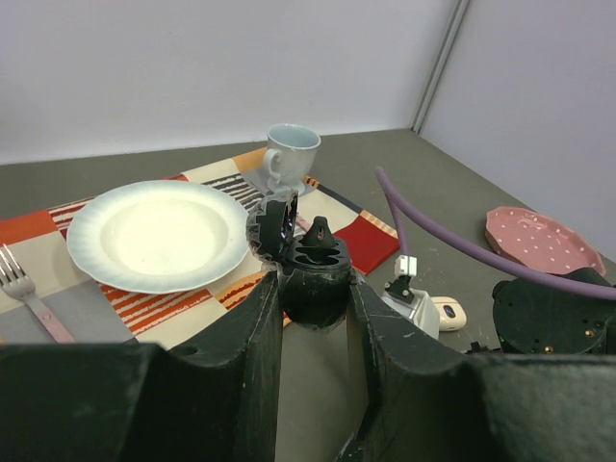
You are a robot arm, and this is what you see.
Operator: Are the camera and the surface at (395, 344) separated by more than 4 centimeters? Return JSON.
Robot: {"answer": true}
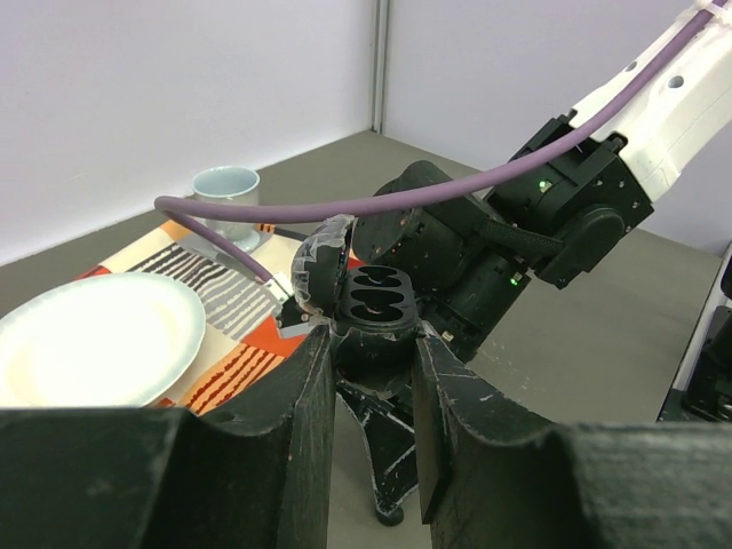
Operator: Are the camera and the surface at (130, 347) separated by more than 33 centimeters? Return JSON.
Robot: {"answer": true}
